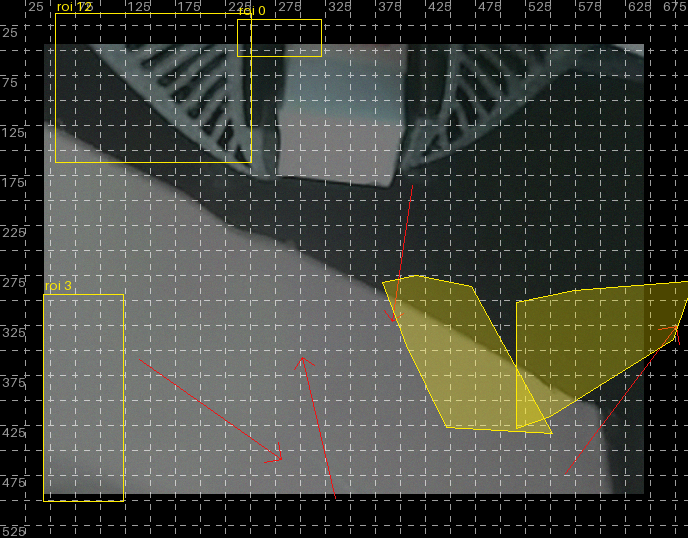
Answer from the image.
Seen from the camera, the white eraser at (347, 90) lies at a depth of 12 centimeters.
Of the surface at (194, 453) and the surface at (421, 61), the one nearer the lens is the surface at (421, 61).
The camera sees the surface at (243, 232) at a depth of 57 centimeters.
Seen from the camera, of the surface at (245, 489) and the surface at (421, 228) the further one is the surface at (421, 228).
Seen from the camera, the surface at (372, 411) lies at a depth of 54 centimeters.
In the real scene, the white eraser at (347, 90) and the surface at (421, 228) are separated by 50 centimeters, point to point.
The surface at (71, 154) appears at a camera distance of 51 centimeters.
